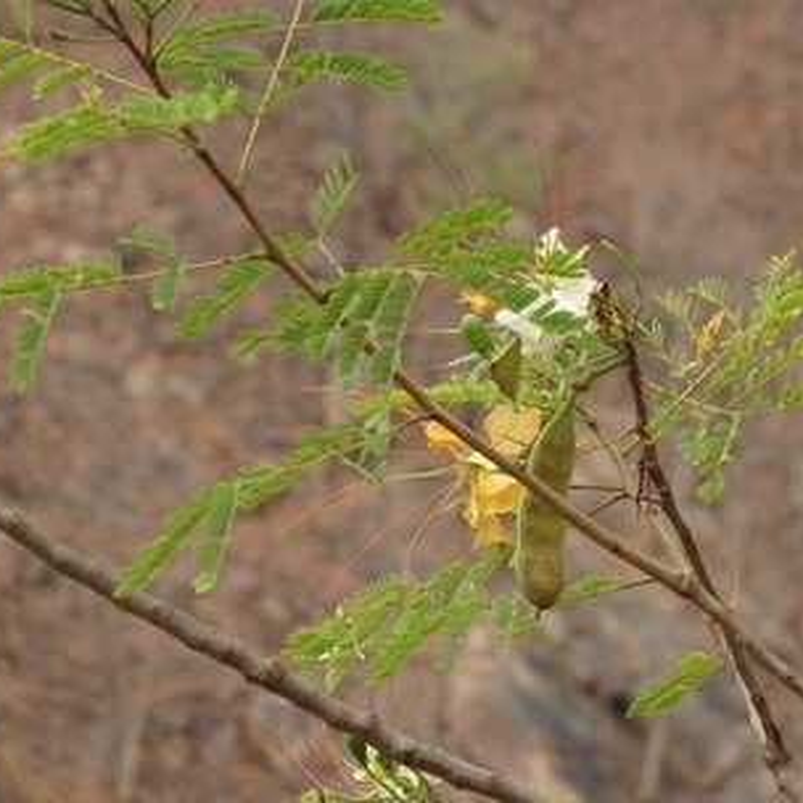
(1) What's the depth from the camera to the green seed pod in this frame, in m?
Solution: Looks like 1.81 metres.
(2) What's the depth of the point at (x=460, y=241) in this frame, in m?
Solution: Looks like 1.79 metres.
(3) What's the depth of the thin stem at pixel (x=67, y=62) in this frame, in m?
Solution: Looks like 1.68 metres.
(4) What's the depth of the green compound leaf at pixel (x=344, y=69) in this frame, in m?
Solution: Looks like 1.79 metres.
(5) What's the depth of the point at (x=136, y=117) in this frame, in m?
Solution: Looks like 1.56 metres.
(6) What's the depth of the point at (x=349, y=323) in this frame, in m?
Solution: Looks like 1.65 metres.
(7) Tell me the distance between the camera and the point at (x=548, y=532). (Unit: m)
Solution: Maybe 1.82 metres.
